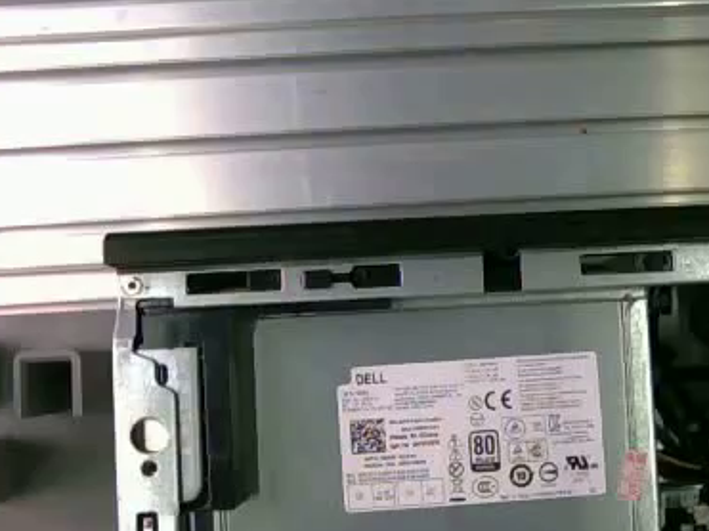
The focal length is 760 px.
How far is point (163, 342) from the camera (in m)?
0.209
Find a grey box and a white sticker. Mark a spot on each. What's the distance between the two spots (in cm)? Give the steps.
Grey box: at (295, 528), depth ≈ 22.0 cm
White sticker: at (478, 430), depth ≈ 22.2 cm
Gap across the image ≈ 6.0 cm
Depth gap = 22.2 - 22.0 = 0.2 cm
Straight-line distance = √(gap across the image² + depth gap²) = √(6.0² + 0.2²) = 6.0 cm
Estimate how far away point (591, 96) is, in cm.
38.8
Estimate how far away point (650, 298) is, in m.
0.226
